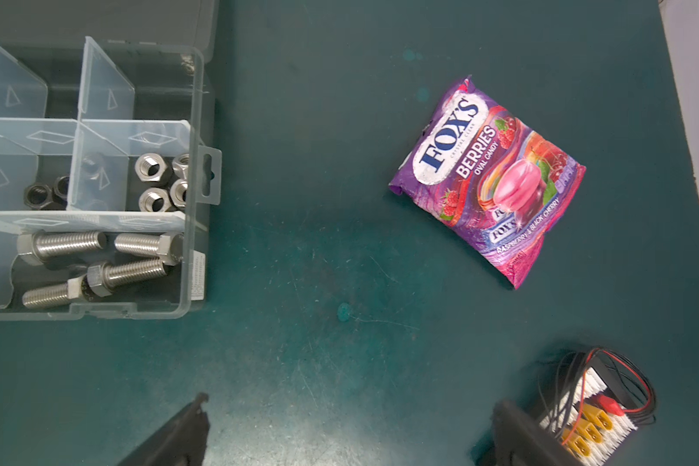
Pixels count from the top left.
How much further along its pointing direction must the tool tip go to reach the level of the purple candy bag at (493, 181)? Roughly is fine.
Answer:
approximately 19 centimeters
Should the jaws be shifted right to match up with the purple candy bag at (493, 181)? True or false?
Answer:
true
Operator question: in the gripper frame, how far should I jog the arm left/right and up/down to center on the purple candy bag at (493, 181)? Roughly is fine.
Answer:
right: 13 centimeters, then up: 2 centimeters
